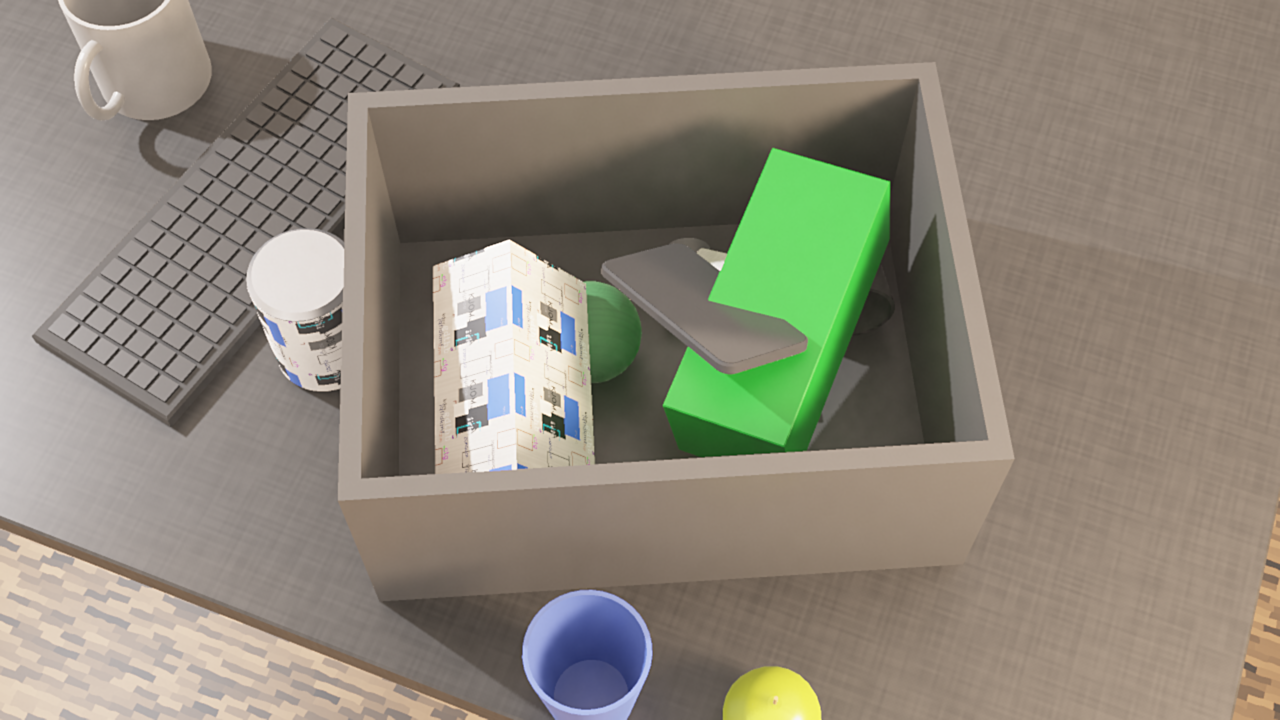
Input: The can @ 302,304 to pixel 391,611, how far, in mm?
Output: approx. 216 millimeters
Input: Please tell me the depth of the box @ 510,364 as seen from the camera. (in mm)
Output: approx. 1000 millimeters
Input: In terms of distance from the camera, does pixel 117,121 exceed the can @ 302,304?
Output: yes
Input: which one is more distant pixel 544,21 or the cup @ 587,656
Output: pixel 544,21
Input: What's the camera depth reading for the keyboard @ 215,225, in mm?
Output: approx. 1203 millimeters
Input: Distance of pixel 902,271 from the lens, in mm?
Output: approx. 1172 millimeters
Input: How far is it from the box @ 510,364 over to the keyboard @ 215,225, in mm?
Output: approx. 332 millimeters
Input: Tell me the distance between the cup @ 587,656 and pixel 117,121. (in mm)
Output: approx. 589 millimeters
